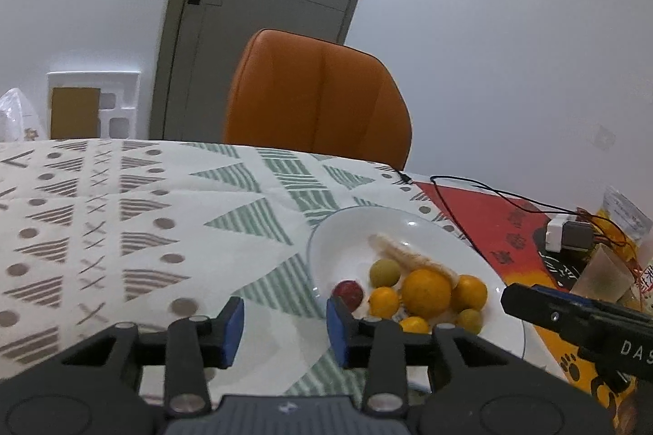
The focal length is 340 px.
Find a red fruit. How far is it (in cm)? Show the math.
Location: (354, 290)
Endpoints: (338, 283), (360, 303)
Size in the image = sqrt((360 - 338)^2 + (303 - 283)^2) = 30 px
Actual size ≈ 2.3 cm
Depth = focal length * actual size / size in the image = 340 * 2.3 / 30 = 26.1 cm
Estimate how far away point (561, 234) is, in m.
0.466
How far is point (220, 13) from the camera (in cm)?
128.8
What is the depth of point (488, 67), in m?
0.824
